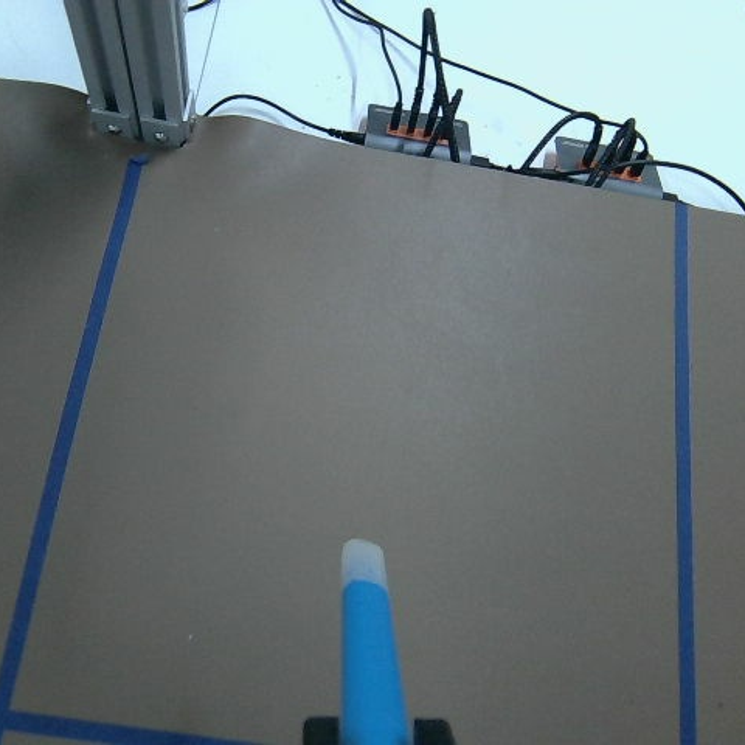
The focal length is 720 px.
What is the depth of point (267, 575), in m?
0.43
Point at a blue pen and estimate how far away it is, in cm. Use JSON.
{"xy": [367, 651], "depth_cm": 17.2}
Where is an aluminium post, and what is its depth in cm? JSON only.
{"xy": [135, 70], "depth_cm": 45.2}
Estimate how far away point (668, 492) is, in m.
0.47
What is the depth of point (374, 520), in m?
0.44
